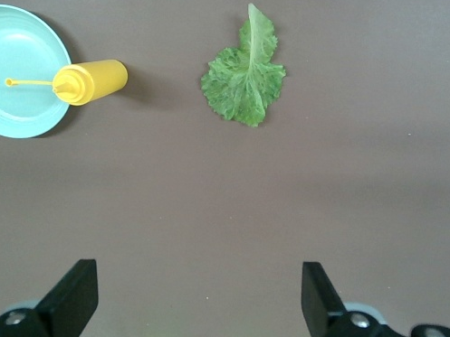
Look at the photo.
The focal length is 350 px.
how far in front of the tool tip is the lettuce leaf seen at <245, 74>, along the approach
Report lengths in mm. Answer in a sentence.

In the pointing direction, the distance still to close between the jaws and the lettuce leaf seen at <245, 74> is 368 mm.

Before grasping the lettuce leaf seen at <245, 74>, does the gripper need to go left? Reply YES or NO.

NO

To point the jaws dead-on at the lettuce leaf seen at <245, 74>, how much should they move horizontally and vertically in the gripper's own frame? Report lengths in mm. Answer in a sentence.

The sideways and vertical offset from the gripper's axis to the lettuce leaf seen at <245, 74> is 44 mm to the right and 120 mm up.

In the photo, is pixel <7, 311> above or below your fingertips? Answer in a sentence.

Pixel <7, 311> appears below the fingertips in the photo.

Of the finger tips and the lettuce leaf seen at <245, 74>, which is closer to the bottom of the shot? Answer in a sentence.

The finger tips are closer to the bottom edge than the lettuce leaf seen at <245, 74>.

